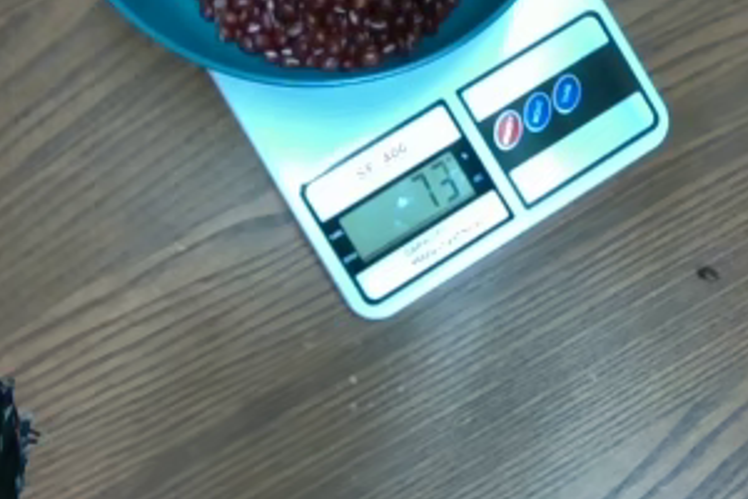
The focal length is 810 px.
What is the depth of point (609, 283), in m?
0.339
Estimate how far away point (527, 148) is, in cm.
32.8
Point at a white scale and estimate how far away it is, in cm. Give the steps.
Position in the image: (422, 160)
Endpoints: (290, 203), (609, 13)
Span in the image = √((609 - 290)² + (203 - 13)²) = 371 px
Actual span ≈ 15.1 cm
Distance = focal length · actual span / span in the image = 810 · 15.1 / 371 = 33.0 cm
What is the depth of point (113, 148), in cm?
33.6
